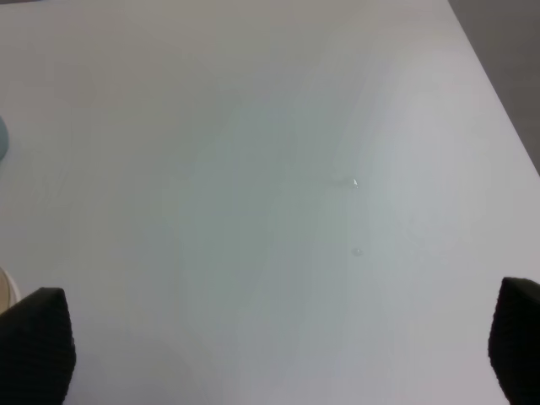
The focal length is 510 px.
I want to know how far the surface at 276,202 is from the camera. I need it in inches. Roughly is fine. roughly 16 in
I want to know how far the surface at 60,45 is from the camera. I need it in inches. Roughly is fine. roughly 20 in
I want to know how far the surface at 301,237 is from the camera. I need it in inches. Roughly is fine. roughly 16 in
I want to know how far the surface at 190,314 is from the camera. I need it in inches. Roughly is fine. roughly 14 in
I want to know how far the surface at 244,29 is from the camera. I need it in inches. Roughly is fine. roughly 22 in
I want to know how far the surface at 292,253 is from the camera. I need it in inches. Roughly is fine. roughly 15 in
